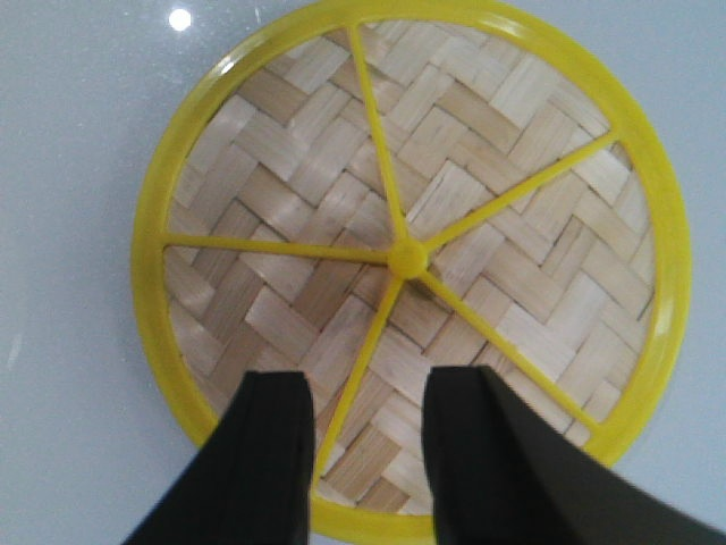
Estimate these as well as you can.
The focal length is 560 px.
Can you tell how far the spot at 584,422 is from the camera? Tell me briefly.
Along the camera's viewing axis, the spot at 584,422 is 213 millimetres out.

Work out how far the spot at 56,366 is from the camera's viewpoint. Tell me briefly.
From where the picture was taken, the spot at 56,366 is about 243 millimetres away.

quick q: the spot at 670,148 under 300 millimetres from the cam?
Yes

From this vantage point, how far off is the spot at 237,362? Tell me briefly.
Relative to the camera, the spot at 237,362 sits at a depth of 214 millimetres.

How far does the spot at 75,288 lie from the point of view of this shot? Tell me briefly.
Seen from the camera, the spot at 75,288 lies at a depth of 245 millimetres.

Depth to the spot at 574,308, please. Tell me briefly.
The spot at 574,308 lies at roughly 209 millimetres from the camera.

